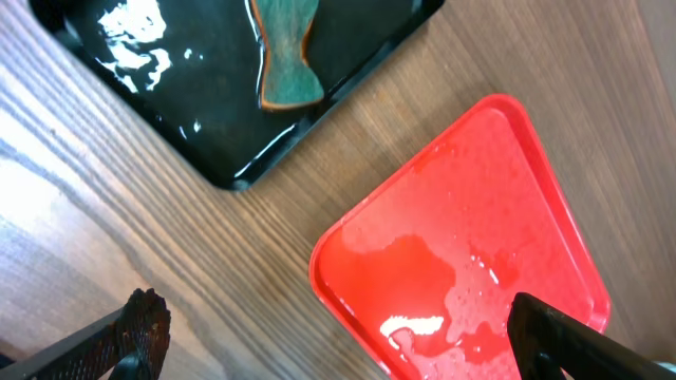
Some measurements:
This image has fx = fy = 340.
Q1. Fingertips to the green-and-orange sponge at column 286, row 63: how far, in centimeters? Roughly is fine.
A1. 22 cm.

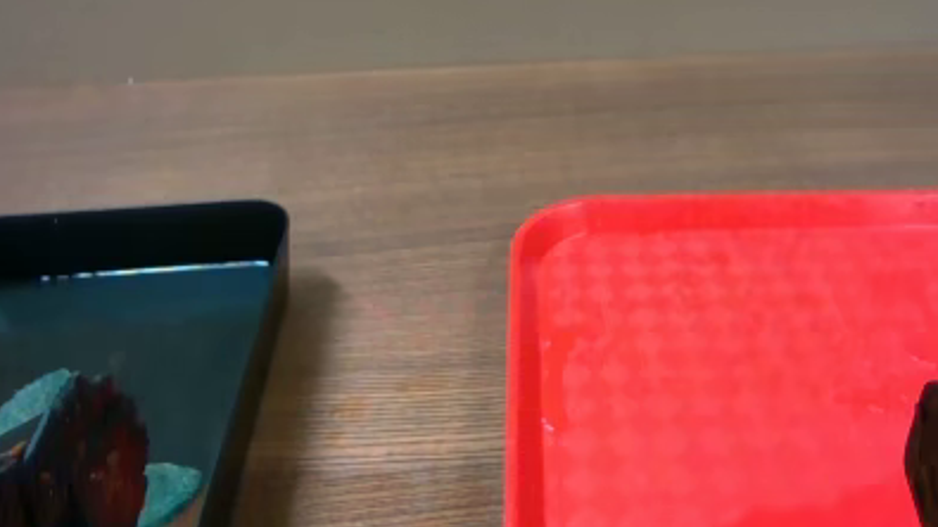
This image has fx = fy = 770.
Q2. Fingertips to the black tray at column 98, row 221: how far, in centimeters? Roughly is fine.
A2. 34 cm.

